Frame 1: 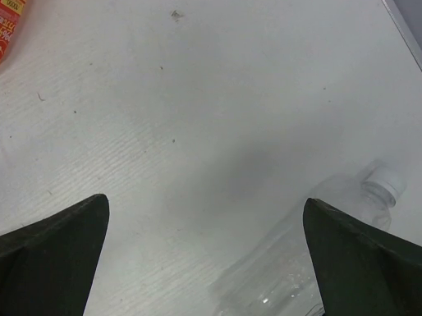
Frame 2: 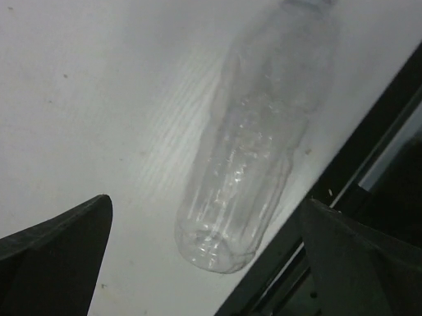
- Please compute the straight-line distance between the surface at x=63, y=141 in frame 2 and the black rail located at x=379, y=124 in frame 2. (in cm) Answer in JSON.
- {"estimate_cm": 25.5}
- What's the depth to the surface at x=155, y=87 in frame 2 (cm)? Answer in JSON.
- {"estimate_cm": 25.4}
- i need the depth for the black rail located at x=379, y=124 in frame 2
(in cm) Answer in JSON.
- {"estimate_cm": 22.9}
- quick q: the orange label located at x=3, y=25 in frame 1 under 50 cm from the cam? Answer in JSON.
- {"estimate": true}
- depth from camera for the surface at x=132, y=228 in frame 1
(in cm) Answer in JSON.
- {"estimate_cm": 29.4}
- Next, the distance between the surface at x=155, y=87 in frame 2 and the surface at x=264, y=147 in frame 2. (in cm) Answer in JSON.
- {"estimate_cm": 9.7}
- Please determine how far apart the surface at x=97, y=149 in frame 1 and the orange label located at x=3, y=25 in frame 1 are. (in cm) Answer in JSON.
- {"estimate_cm": 12.3}
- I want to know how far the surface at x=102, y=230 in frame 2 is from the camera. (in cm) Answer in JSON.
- {"estimate_cm": 13.4}
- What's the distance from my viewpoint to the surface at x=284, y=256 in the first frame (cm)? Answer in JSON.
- {"estimate_cm": 30.2}
